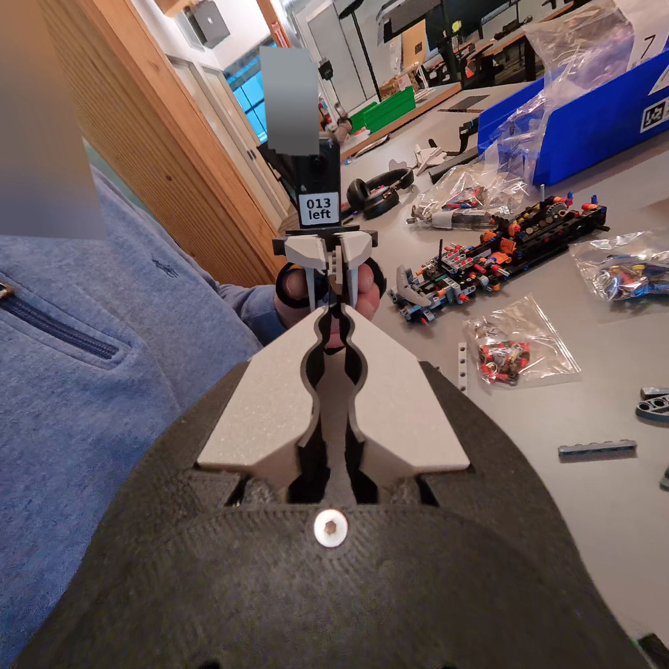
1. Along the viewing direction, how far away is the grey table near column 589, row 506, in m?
0.170 m
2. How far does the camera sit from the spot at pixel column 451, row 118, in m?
1.115 m
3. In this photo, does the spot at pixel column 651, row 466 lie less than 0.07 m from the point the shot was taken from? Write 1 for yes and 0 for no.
0
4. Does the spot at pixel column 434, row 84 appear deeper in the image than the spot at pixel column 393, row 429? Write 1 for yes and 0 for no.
1
